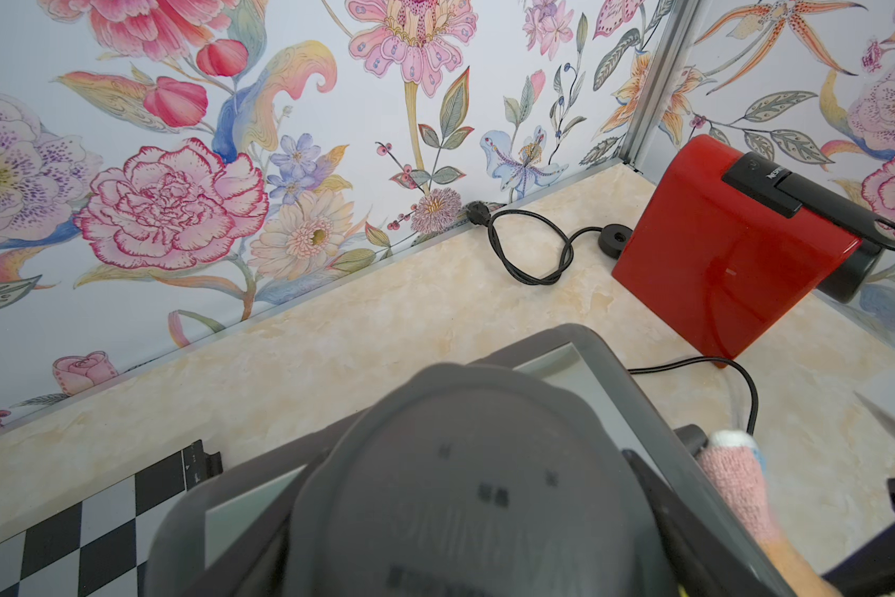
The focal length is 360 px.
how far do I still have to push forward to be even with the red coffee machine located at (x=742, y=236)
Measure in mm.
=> ~286 millimetres
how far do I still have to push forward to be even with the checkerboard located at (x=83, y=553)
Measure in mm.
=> ~90 millimetres
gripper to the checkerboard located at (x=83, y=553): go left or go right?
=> left
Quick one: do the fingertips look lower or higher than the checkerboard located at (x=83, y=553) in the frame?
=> higher
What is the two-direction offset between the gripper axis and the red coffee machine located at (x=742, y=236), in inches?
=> right: 10.9 inches, down: 2.0 inches
